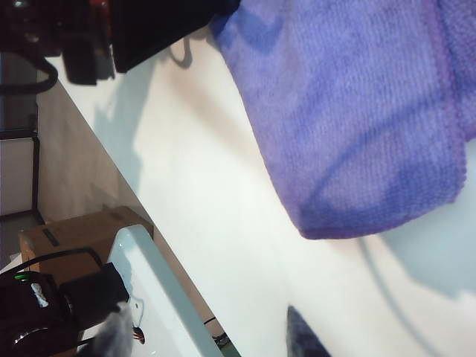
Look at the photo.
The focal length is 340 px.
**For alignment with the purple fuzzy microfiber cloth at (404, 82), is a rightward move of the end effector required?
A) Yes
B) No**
A

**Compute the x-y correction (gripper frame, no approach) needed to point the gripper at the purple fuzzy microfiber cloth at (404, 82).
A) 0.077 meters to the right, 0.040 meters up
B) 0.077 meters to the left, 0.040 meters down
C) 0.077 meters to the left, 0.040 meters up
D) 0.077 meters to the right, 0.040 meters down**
A

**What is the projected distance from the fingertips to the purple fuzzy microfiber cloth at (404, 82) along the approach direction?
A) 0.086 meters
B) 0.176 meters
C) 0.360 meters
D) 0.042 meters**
A

